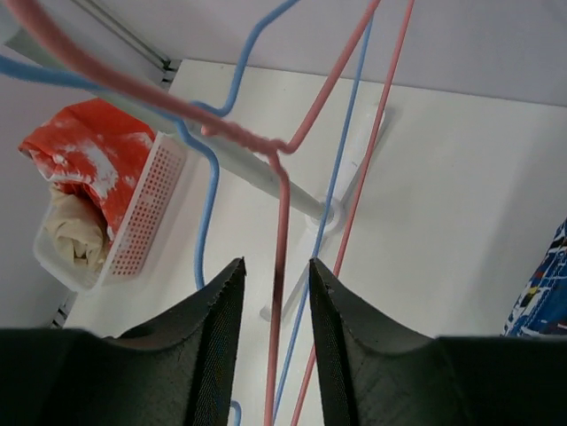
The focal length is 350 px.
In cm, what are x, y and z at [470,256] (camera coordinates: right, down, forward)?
(23.6, 5.0, 43.3)

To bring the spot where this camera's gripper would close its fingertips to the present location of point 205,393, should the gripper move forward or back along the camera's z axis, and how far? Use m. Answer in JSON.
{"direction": "back", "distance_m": 0.075}

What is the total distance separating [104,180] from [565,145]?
63.2 centimetres

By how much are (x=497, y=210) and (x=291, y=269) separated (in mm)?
285

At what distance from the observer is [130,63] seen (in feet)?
2.638

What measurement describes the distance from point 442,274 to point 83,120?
1.945 feet

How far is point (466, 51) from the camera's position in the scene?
15.88 inches

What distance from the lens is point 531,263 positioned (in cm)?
40.2

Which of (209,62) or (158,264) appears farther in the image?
(209,62)

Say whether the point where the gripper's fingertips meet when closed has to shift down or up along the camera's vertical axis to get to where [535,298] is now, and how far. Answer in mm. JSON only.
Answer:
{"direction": "down", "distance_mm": 52}

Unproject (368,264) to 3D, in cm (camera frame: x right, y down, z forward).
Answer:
(12.1, 6.9, 49.0)

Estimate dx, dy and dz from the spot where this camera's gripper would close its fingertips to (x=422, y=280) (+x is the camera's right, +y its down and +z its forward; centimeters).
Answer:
(18.5, 6.4, 30.3)

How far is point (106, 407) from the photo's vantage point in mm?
40

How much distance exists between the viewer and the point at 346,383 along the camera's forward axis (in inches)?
2.72

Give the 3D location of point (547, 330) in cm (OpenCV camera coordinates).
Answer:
(18.8, 8.2, 24.5)

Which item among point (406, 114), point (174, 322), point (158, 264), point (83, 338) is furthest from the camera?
point (158, 264)

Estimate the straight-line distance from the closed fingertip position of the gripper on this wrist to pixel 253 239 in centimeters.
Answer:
44.3

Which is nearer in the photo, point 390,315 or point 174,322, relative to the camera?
point 174,322

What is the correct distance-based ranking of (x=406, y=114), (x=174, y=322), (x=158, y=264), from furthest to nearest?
(x=158, y=264) → (x=406, y=114) → (x=174, y=322)

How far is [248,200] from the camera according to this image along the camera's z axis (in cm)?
61.4

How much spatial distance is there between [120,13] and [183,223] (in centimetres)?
45.0

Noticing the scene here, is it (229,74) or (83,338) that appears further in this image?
(229,74)

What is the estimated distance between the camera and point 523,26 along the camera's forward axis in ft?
1.103

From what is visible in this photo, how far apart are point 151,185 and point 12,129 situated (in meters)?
0.309

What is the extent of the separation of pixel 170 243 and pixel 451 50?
1.833 ft

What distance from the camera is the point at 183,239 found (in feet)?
2.180

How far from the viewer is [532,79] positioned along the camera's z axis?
1.320ft
